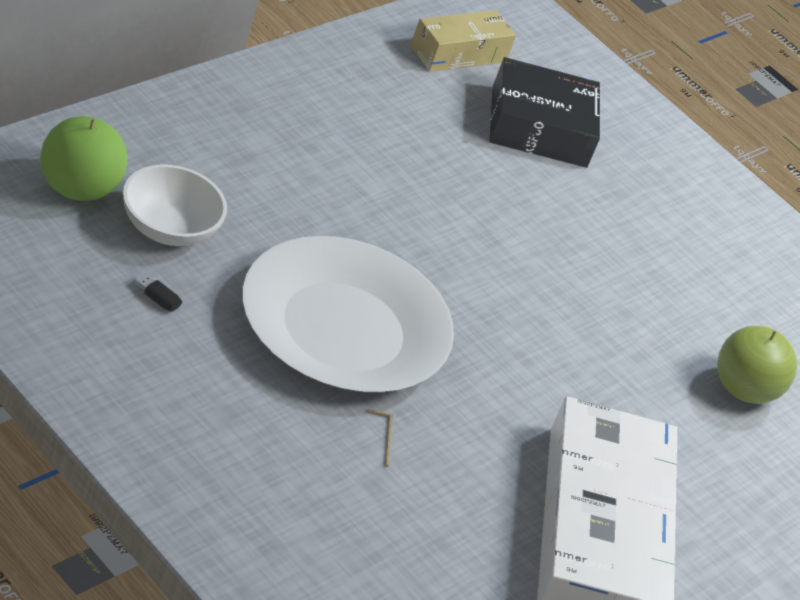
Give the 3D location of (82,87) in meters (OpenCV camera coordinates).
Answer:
(-0.349, -0.233, 2.483)

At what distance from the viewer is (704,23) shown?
3.490m

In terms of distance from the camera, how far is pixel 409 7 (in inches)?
85.24

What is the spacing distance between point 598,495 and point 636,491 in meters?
0.033

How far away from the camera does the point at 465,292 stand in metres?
1.891

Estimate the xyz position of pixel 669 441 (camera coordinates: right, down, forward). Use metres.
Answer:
(0.211, 0.111, 1.769)

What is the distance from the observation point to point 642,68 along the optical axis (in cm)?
335.7

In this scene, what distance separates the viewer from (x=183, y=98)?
6.476 ft

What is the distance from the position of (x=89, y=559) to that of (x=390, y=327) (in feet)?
2.349

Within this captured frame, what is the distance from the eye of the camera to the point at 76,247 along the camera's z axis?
180.3cm

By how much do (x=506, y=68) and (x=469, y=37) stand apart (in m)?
0.052

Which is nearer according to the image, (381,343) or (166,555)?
(166,555)

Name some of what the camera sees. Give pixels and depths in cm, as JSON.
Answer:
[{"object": "box", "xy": [462, 40], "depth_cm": 209.0}, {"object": "plug", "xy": [159, 292], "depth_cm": 177.7}]

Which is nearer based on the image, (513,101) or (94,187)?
(94,187)

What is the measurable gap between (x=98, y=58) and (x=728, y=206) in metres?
0.764

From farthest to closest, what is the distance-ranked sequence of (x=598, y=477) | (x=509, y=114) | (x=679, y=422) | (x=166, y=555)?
1. (x=509, y=114)
2. (x=679, y=422)
3. (x=598, y=477)
4. (x=166, y=555)

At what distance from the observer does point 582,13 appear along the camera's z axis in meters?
3.418

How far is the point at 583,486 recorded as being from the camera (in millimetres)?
1708
